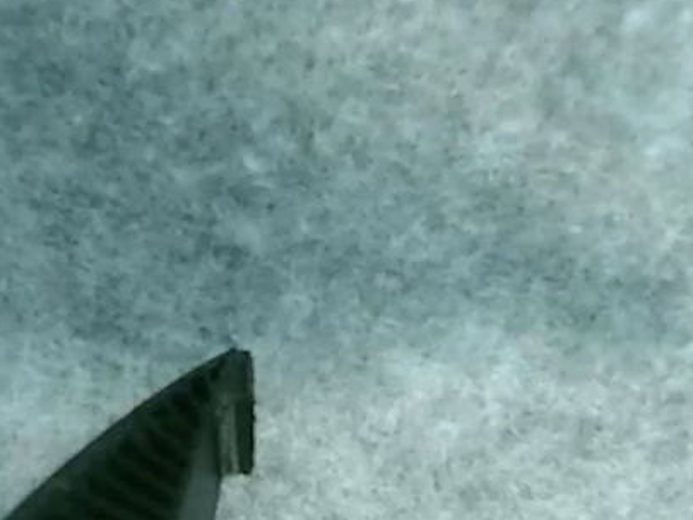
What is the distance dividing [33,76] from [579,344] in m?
0.095

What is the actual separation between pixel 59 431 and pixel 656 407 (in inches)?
3.89

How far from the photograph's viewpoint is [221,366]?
11.2 cm

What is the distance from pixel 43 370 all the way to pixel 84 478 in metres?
0.037

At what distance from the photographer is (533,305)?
0.126m

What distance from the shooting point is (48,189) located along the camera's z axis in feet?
0.378

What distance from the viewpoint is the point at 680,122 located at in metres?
0.120

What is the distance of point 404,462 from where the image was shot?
131 millimetres

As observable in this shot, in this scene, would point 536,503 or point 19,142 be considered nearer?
point 19,142

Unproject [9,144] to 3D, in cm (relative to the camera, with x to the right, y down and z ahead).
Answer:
(-5.0, -1.7, 11.3)

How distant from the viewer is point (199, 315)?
0.399 ft

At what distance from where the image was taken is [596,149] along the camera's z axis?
0.120m

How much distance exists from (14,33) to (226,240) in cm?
4.3

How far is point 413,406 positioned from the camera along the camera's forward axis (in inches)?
5.06

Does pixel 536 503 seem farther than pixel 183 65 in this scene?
Yes

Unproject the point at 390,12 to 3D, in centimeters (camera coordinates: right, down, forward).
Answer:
(0.7, -3.6, 11.2)

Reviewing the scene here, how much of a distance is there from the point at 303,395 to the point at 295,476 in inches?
0.57

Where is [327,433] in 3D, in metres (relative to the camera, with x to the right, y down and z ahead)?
(-0.003, 0.029, 0.129)

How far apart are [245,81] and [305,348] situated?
0.043 metres

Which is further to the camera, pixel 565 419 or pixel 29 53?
pixel 565 419

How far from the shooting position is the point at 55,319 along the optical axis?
12.1 cm
